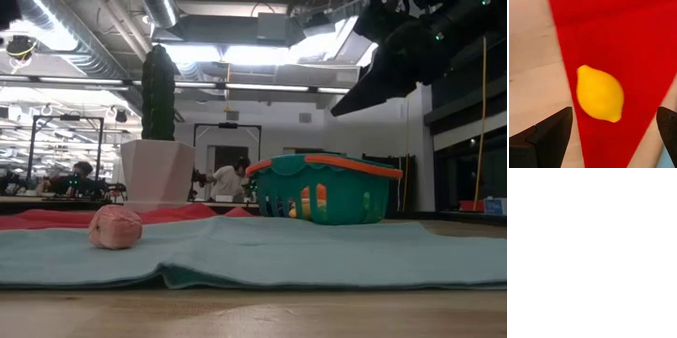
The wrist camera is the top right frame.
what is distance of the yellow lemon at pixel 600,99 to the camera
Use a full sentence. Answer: In camera coordinates, the yellow lemon at pixel 600,99 has a depth of 0.135 m.
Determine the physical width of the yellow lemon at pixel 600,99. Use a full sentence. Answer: The breadth of the yellow lemon at pixel 600,99 is about 0.046 m.
